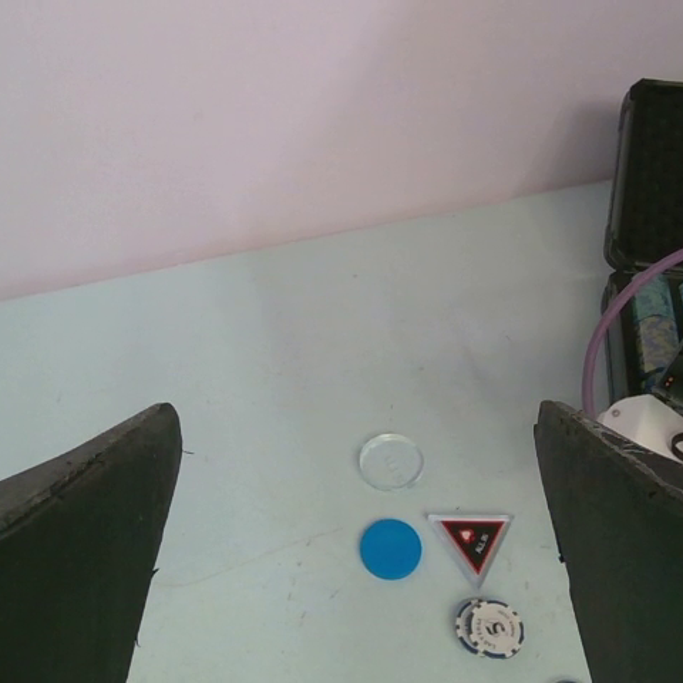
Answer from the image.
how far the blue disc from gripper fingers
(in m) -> roughly 0.377 m
